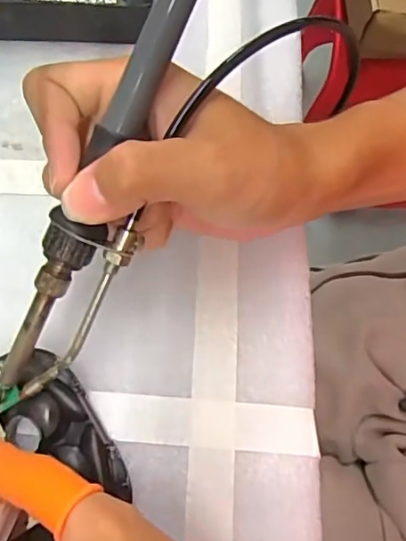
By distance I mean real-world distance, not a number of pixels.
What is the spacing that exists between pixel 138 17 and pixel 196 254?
0.437 ft

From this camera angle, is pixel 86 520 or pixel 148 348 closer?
pixel 86 520

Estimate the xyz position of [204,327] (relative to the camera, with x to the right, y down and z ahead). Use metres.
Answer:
(0.000, 0.025, 0.262)

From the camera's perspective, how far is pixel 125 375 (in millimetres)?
253

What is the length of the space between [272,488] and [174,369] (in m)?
0.06

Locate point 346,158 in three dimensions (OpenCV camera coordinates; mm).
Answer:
(62, -49, 249)

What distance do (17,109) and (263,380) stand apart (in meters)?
0.18

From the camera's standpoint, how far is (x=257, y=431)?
0.828ft

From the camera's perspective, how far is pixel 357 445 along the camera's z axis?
396 mm

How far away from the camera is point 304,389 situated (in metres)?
0.26

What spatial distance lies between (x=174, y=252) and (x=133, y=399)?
68mm

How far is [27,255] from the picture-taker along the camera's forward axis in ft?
0.87

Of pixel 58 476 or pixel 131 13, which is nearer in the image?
pixel 58 476

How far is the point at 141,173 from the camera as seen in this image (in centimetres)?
18.0

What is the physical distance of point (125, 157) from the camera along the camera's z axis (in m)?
0.18

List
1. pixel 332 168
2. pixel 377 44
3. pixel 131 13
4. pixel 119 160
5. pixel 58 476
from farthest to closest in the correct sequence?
pixel 377 44
pixel 131 13
pixel 332 168
pixel 58 476
pixel 119 160

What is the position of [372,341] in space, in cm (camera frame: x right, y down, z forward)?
(10.7, 4.4, 38.1)

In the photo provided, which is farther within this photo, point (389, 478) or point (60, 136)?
point (389, 478)

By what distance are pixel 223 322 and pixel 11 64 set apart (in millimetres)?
181

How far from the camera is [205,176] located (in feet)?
0.63

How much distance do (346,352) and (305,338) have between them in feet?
0.37

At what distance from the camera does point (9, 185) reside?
274 millimetres

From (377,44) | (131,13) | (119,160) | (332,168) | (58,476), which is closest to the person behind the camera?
(119,160)
